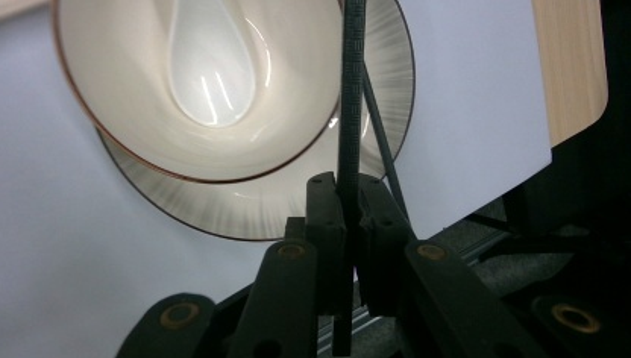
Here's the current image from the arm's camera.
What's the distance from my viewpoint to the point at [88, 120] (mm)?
190
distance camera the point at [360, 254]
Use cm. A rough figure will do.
8
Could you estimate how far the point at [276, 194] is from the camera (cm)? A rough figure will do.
22
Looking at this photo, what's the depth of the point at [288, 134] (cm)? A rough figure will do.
17
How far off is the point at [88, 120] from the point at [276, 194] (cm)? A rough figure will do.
12
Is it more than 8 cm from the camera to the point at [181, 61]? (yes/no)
Yes
